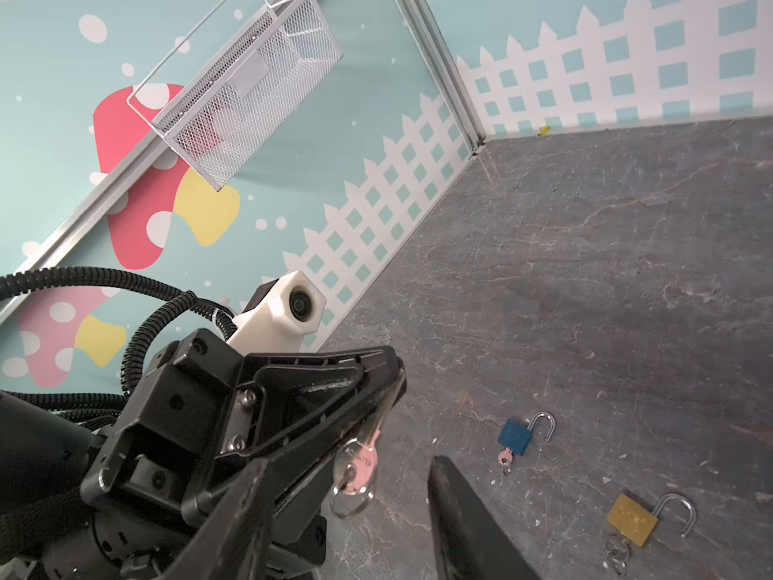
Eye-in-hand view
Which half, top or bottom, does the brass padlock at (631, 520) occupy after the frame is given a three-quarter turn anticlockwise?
bottom

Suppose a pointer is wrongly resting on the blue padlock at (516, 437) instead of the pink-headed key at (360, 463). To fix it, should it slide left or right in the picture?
left

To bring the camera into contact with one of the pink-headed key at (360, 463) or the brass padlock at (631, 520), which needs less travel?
the pink-headed key

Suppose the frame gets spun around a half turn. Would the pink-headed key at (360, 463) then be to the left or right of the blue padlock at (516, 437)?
right

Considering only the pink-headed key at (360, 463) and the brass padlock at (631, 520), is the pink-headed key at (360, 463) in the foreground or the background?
the foreground

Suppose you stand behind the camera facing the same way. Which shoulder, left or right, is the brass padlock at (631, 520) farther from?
left

